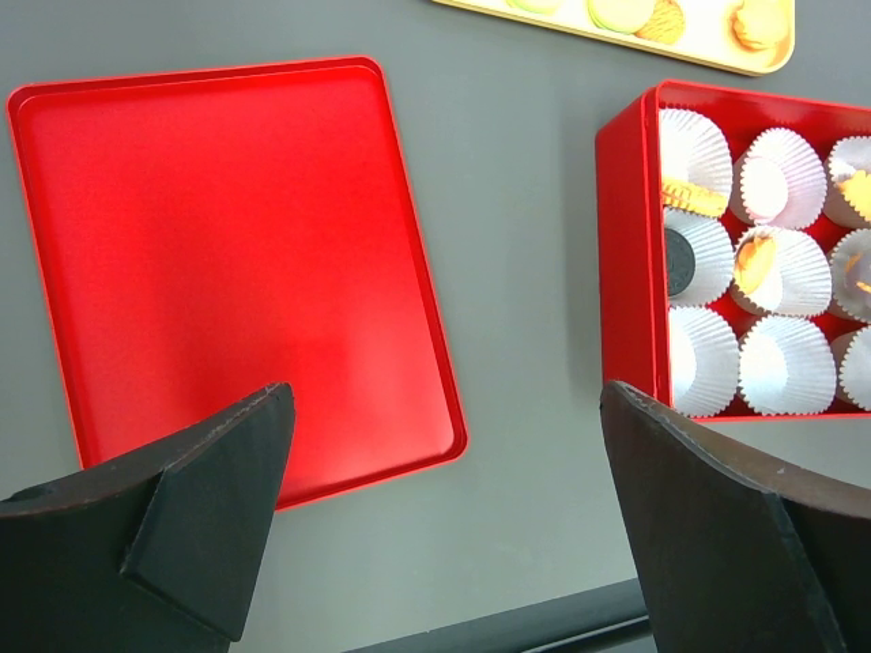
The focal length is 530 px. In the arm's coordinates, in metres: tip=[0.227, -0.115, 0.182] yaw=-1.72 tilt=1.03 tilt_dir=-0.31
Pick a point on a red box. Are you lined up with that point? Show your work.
Red box: at (633, 291)
Spot straight below the gripper: (375, 399)
Error right in the picture ≈ 0.149 m
Error up in the picture ≈ 0.064 m
Picture right, in the arm's axes = (cos(yaw), sin(yaw)) = (cos(-1.72), sin(-1.72)) = (-0.149, -0.989)
Picture up, in the arm's axes = (-sin(yaw), cos(yaw)) = (0.989, -0.149)
Move = error right × picture right + error up × picture up = 0.149 × (-0.149, -0.989) + 0.064 × (0.989, -0.149) = (0.041, -0.157) m
Target = tip + move = (0.227, -0.115) + (0.041, -0.157) = (0.268, -0.272) m
Length of the move = √(0.041² + (-0.157)²) = 0.162 m
Lined up (within 0.02 m)? 0.162 ≥ 0.02, so no
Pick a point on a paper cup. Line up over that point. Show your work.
Paper cup: at (787, 377)
Spot straight below the gripper: (375, 399)
Error right in the picture ≈ 0.280 m
Error up in the picture ≈ 0.015 m
Picture right, in the arm's axes = (cos(yaw), sin(yaw)) = (cos(-1.72), sin(-1.72)) = (-0.149, -0.989)
Picture up, in the arm's axes = (-sin(yaw), cos(yaw)) = (0.989, -0.149)
Move = error right × picture right + error up × picture up = 0.280 × (-0.149, -0.989) + 0.015 × (0.989, -0.149) = (-0.027, -0.279) m
Target = tip + move = (0.227, -0.115) + (-0.027, -0.279) = (0.200, -0.394) m
Length of the move = √((-0.027)² + (-0.279)²) = 0.280 m
Already lined up (within 0.02 m)? 0.280 ≥ 0.02, so no
